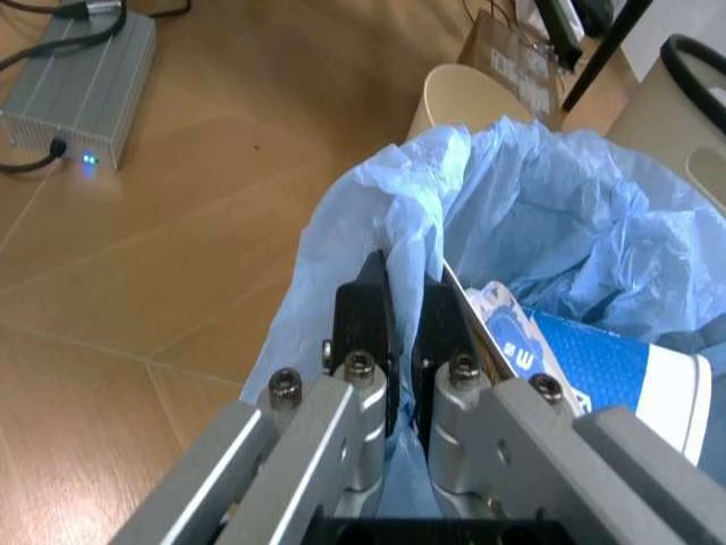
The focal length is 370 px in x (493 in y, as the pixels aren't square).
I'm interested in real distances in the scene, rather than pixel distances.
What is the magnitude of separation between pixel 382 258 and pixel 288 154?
2.104ft

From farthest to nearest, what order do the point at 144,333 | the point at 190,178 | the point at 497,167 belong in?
the point at 190,178 → the point at 144,333 → the point at 497,167

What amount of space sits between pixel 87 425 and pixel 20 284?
0.558 ft

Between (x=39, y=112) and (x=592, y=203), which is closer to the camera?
(x=592, y=203)

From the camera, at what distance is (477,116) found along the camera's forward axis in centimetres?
61.0

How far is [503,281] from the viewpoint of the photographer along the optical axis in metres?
0.199

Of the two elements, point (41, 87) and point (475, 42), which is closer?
point (41, 87)

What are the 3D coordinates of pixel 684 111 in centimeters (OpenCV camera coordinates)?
(31.5, -11.8, 35.5)

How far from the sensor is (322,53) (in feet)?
2.934

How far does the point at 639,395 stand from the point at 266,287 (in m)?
0.503

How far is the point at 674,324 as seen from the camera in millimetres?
176

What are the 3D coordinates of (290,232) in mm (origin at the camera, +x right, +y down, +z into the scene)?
(-122, -54, 643)

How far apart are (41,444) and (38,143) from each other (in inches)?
13.14

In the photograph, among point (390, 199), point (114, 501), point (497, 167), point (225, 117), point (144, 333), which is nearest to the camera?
point (390, 199)

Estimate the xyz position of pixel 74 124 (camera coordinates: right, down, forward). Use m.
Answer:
(-0.422, -0.164, 0.535)

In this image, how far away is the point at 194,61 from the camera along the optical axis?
2.398 feet

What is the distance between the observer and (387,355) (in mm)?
86

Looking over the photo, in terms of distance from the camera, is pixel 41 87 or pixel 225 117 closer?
pixel 41 87

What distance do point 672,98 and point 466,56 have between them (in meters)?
0.508

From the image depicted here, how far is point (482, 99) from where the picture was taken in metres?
0.596

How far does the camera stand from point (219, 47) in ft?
2.538

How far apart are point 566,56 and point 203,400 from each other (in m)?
1.216

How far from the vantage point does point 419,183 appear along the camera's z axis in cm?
12.0
